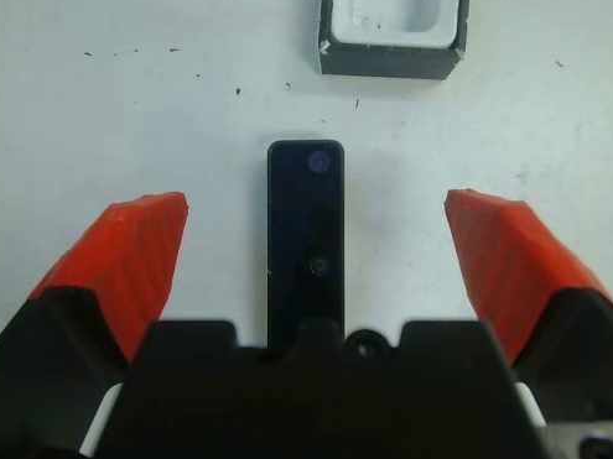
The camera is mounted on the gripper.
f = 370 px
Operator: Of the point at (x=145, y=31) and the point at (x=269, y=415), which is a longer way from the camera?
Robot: The point at (x=145, y=31).
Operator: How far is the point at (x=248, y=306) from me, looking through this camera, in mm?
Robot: About 140 mm.
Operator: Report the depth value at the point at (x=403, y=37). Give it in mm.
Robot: About 114 mm.
